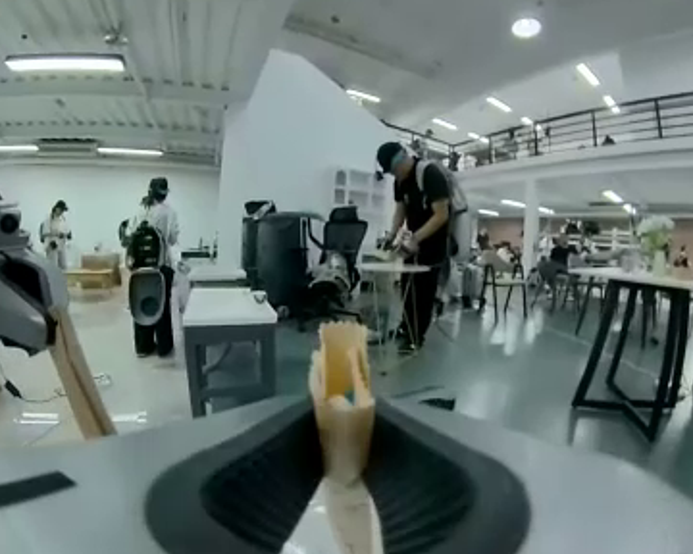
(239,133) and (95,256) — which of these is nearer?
(239,133)

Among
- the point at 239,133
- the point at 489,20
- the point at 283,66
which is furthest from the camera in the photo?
the point at 489,20

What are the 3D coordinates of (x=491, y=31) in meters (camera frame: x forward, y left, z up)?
(4.217, -2.872, 4.782)

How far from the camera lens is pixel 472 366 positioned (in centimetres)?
191.2

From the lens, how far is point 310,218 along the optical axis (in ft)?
9.595

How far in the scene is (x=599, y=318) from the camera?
2872 mm

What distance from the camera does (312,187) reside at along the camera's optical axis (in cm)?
391.6

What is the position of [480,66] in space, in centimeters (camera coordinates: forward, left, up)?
(546.6, -316.2, 492.0)

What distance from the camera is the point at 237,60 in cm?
238.3

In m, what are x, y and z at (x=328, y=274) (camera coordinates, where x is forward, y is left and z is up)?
(2.508, 0.158, 0.023)

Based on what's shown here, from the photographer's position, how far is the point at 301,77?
3.565 meters

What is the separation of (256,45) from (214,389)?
2.412 metres

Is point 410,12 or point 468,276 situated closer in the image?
point 468,276

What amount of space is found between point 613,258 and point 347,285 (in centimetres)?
261.3

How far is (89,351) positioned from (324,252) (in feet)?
8.226

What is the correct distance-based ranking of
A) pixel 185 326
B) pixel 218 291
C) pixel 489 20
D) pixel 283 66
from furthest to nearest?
1. pixel 489 20
2. pixel 283 66
3. pixel 218 291
4. pixel 185 326

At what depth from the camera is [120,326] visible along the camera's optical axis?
116.28 inches

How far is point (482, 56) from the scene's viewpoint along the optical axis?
5.130m

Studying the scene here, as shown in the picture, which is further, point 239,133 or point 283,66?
point 283,66

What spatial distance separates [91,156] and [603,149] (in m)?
9.169

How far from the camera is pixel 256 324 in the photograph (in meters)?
1.250

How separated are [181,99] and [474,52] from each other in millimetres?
6034

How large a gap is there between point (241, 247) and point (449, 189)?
2.242 metres
